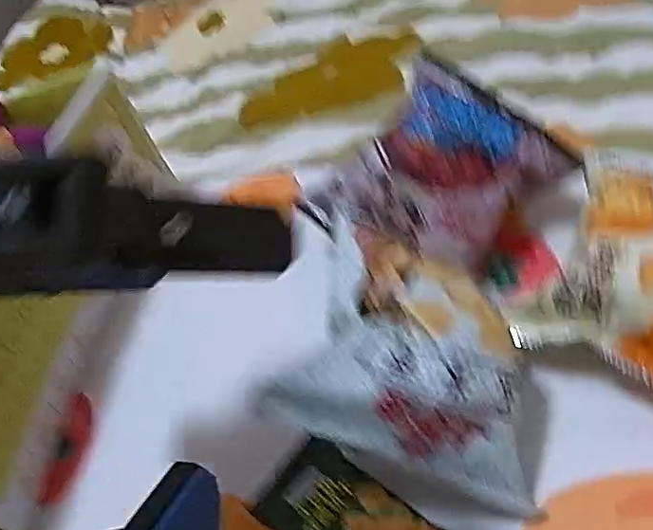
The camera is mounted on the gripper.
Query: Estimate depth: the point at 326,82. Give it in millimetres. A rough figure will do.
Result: 862 mm
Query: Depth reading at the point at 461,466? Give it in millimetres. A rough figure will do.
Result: 207 mm
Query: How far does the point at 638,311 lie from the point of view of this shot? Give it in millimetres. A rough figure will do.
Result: 199 mm
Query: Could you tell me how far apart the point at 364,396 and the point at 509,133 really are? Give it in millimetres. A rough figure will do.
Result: 152 mm
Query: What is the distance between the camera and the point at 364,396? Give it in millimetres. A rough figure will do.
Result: 206 mm
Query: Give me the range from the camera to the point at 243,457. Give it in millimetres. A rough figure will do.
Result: 283 mm
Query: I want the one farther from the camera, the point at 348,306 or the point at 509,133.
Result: the point at 509,133
